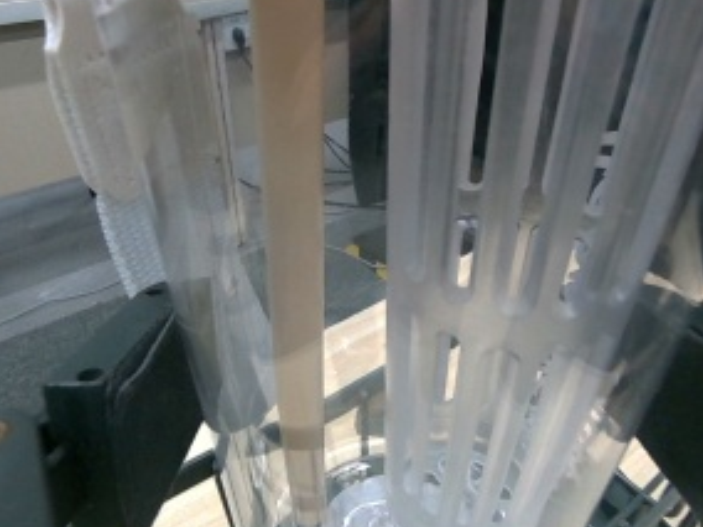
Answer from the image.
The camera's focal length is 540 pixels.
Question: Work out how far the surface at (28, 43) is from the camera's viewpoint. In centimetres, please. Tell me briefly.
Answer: Maybe 114.5 centimeters.

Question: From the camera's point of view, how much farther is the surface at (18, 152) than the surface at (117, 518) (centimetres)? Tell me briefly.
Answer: About 115.8 centimeters.

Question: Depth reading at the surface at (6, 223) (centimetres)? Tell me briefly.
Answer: Around 180.6 centimeters.

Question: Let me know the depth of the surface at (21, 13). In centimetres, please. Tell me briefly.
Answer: 111.0 centimeters or so.

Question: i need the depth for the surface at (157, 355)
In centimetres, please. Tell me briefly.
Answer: Roughly 7.7 centimeters.

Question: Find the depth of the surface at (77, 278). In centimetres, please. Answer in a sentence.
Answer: That's 154.6 centimeters.

